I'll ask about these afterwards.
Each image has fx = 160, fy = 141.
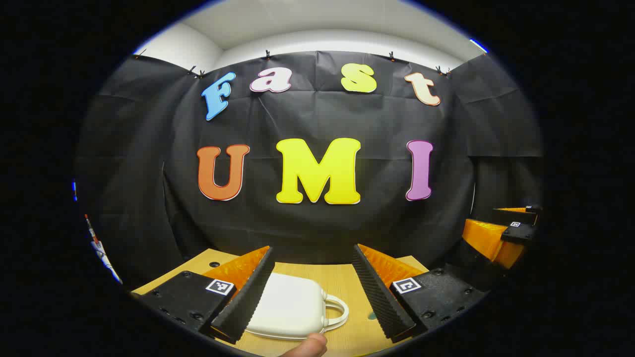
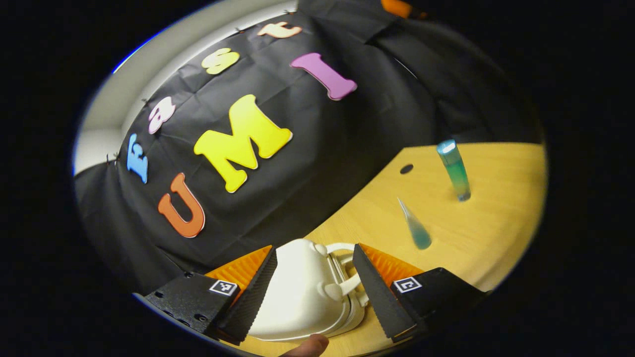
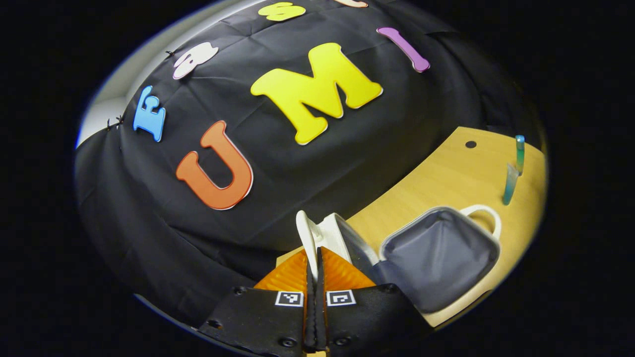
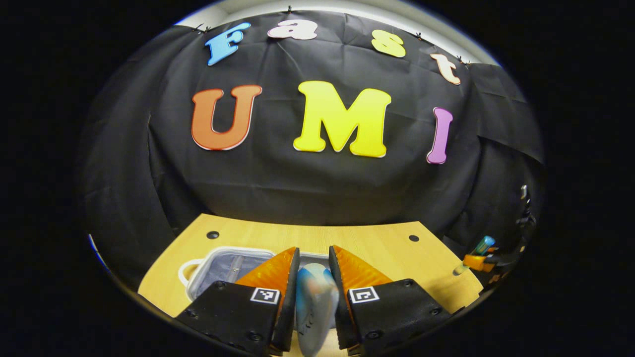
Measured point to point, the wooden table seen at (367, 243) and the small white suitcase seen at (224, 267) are 0.484 m apart.
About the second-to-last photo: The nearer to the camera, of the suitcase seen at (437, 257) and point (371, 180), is the suitcase seen at (437, 257).
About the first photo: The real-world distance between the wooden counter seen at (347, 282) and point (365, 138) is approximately 0.588 m.
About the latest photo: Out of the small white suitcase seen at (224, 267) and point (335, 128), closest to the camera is the small white suitcase seen at (224, 267).
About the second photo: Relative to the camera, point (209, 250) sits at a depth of 0.488 m.
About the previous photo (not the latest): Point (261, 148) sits 0.426 m from the camera.
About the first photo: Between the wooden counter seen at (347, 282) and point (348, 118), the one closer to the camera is the wooden counter seen at (347, 282).
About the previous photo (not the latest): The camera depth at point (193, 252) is 0.409 m.
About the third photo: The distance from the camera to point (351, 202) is 0.528 m.
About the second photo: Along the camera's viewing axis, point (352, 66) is 0.478 m out.
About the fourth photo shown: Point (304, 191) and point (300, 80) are 0.442 m apart.
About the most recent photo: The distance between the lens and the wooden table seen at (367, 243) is 0.525 m.
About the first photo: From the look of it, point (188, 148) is 0.560 m from the camera.
